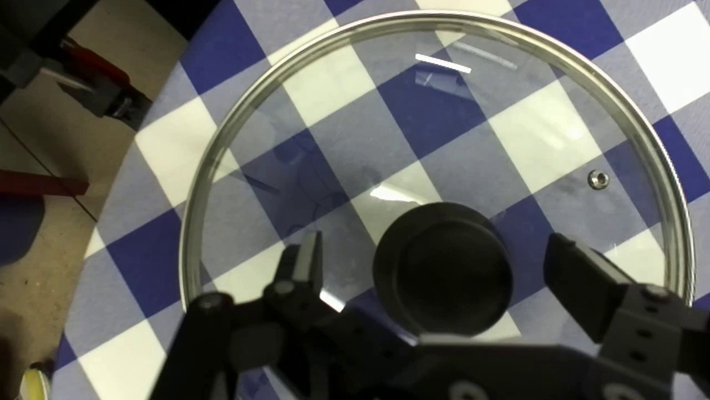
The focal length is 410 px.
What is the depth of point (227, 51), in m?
0.213
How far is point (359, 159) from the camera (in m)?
0.211
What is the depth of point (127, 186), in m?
0.220
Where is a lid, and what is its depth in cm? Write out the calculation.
Location: (435, 106)
Edges: (212, 141), (684, 203)
Span in pixels = √((684 - 212)² + (203 - 141)²) = 476 px
True span ≈ 23.5 cm
Distance = focal length · true span / span in pixels = 410 · 23.5 / 476 = 20.2 cm
